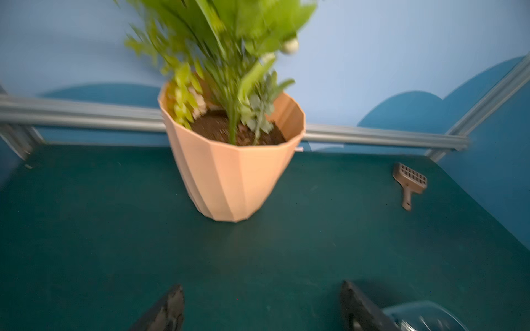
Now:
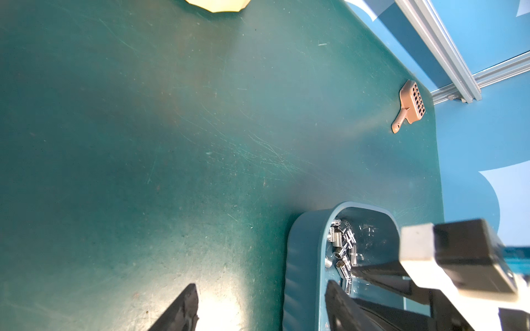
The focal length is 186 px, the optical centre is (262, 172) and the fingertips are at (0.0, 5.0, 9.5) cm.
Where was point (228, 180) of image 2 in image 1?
[287, 323]
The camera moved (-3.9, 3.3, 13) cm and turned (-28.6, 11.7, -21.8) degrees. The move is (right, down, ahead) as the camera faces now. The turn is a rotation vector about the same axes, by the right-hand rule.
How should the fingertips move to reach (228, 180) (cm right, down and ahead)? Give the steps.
Same point in image 1: (287, 323)
Lens distortion: small, but non-square pixels can throw off triangulation
Depth ~ 18.7 cm
Right of the camera = (x - centre x) * depth / focal length = (228 - 262) * 18.7 / 186 = -3.4 cm
Down from the camera = (y - centre y) * depth / focal length = (180 - 172) * 18.7 / 186 = 0.8 cm
From the fingertips = (right, down, depth) - fingertips = (-3.4, 0.8, 18.7) - (0.0, 5.0, 9.5) = (-3.4, -4.2, 9.2) cm
Between the fingers? no
